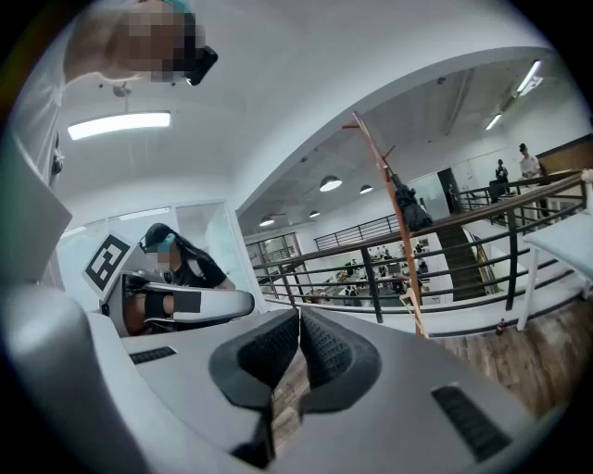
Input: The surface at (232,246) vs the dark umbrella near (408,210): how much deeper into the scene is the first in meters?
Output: 1.93 m farther.
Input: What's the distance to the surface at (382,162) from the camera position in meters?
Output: Maybe 0.61 m.
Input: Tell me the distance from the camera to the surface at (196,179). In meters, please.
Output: Around 2.17 m.
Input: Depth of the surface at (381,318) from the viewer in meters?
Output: Roughly 1.41 m.
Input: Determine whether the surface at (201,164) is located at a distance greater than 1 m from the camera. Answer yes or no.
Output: Yes
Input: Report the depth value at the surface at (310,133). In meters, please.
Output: 1.39 m from the camera.
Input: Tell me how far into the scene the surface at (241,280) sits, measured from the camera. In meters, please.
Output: The surface at (241,280) sits about 2.57 m away.
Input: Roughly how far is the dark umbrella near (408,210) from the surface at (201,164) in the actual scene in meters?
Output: About 3.22 m, straight-line.
